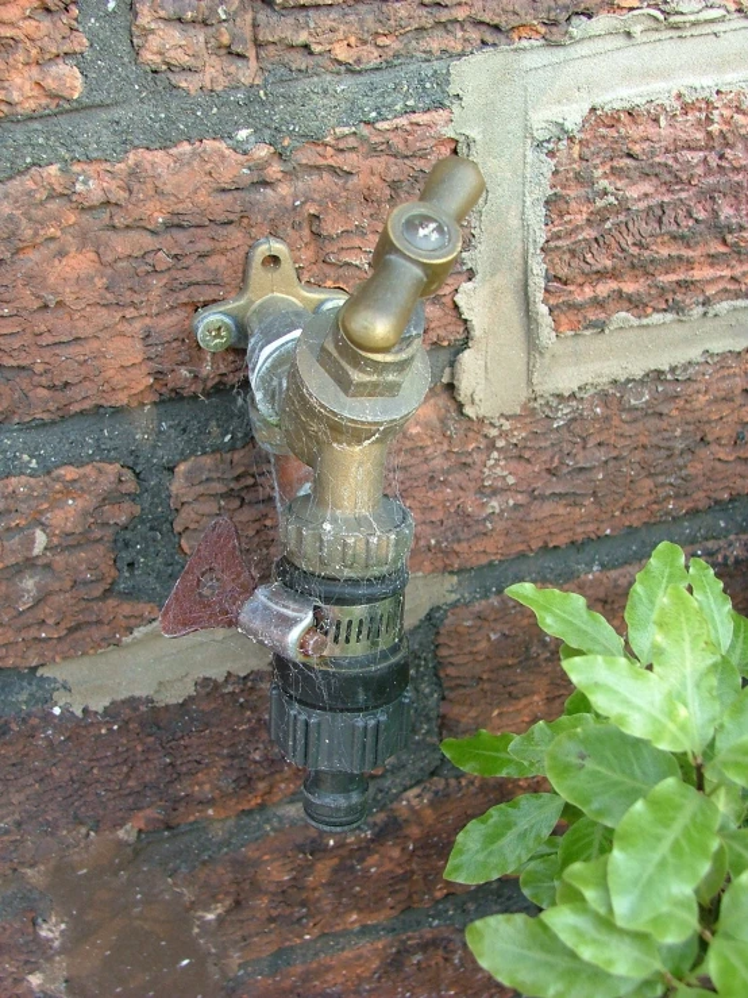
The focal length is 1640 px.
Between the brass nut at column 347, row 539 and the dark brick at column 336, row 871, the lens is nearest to the brass nut.
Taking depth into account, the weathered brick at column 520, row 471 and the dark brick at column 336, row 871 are 15.0 centimetres apart.
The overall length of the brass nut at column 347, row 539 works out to 3.4 centimetres.
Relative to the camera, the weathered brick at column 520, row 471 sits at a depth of 51.7 centimetres.
